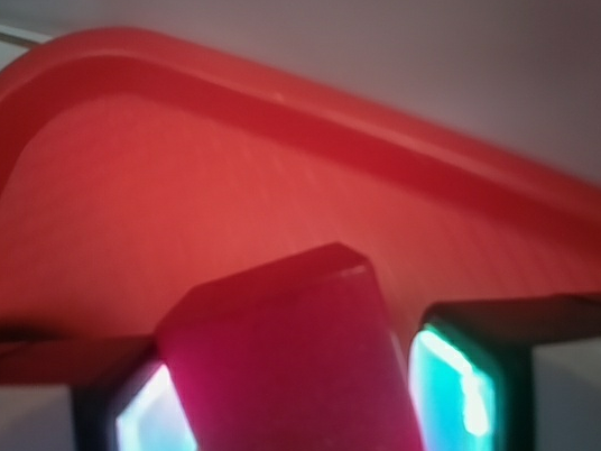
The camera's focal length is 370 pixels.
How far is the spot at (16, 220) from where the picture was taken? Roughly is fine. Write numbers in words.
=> Five inches.
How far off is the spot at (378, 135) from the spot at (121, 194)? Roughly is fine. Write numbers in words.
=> Four inches.
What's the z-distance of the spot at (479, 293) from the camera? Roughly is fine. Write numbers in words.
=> Five inches.
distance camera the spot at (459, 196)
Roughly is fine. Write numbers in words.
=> Five inches.
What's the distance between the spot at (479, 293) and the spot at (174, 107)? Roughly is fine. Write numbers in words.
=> Five inches.
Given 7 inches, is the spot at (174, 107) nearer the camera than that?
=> Yes.
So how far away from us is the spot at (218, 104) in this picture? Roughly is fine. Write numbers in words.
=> Five inches.
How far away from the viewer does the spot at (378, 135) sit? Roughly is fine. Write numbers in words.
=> Five inches.
